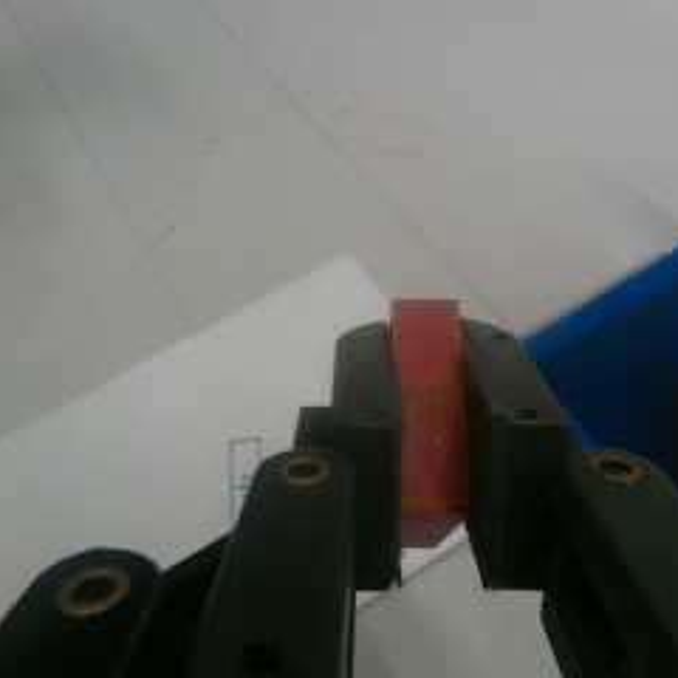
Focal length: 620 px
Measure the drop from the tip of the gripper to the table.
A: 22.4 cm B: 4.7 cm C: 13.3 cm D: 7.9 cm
D
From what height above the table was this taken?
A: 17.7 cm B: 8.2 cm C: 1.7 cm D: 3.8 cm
A
